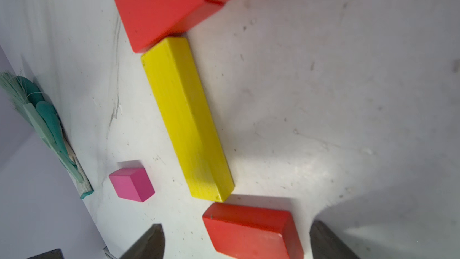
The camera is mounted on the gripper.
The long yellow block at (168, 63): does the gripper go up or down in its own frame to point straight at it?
Up.
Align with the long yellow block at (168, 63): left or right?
Left.
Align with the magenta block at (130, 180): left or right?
Left.
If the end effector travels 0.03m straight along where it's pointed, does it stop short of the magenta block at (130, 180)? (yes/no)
Yes.
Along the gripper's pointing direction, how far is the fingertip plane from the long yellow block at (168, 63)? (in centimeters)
Around 3.6cm.
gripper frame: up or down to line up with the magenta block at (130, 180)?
Down.
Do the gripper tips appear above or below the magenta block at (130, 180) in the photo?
Below.
